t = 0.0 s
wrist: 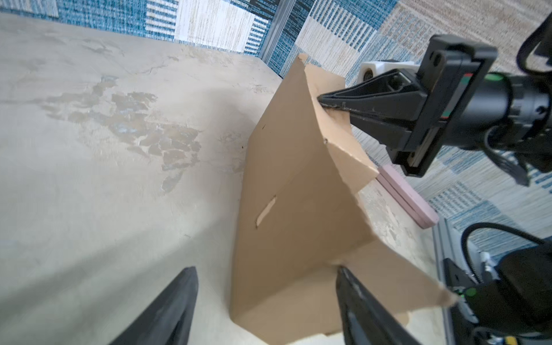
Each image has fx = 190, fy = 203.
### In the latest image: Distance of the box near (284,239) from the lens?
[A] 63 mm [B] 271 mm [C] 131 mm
[C]

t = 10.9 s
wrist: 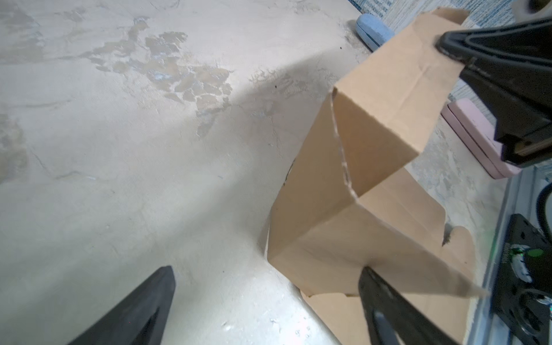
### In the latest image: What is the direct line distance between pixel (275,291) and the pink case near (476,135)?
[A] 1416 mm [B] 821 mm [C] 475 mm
[C]

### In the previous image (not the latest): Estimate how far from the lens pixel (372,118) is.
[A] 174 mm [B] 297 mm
[A]

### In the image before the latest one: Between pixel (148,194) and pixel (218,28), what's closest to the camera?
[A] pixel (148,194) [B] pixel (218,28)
[A]

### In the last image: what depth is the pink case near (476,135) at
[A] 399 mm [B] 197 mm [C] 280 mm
[A]

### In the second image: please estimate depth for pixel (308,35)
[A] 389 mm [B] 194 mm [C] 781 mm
[A]

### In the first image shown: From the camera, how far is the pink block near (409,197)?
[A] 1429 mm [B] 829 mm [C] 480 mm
[C]

